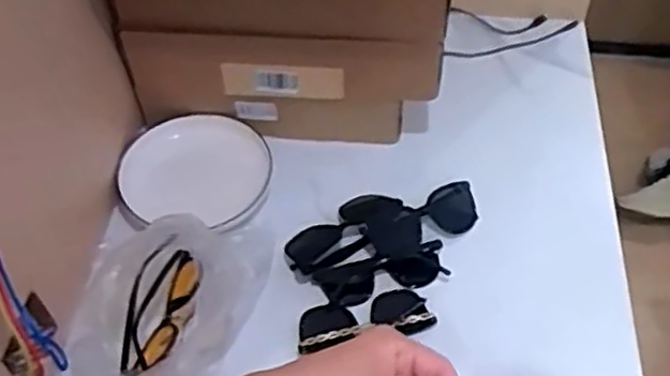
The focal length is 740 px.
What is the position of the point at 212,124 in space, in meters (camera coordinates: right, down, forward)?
(-0.148, -0.077, 0.912)

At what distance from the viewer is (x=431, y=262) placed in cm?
80.4

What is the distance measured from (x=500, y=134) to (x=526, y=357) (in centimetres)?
29.9

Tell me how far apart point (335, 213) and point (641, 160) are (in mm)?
1452

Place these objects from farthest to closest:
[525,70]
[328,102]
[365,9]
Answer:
[525,70] → [328,102] → [365,9]

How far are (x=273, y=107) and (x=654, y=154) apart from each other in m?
1.46

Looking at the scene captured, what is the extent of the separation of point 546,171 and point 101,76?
0.52 m

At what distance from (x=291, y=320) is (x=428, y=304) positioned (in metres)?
0.15

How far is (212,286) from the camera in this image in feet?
2.40

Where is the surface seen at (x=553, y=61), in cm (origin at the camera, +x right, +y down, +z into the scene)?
(30.2, -17.5, 101.3)

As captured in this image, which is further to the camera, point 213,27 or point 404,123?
point 404,123

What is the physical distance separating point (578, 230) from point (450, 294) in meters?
0.17

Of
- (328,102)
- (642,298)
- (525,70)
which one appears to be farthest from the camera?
(642,298)

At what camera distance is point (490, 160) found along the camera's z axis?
90.5 centimetres

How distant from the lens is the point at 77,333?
0.75m

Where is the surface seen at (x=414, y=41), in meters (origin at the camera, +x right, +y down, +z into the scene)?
(0.085, -0.157, 0.791)

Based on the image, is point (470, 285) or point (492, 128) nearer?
point (470, 285)

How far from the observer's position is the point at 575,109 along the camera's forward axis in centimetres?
92.5

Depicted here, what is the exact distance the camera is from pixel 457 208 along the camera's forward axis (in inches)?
33.55

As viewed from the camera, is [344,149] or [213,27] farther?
[344,149]

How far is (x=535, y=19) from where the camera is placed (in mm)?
1048

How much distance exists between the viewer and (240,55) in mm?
827

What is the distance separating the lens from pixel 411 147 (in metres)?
0.93
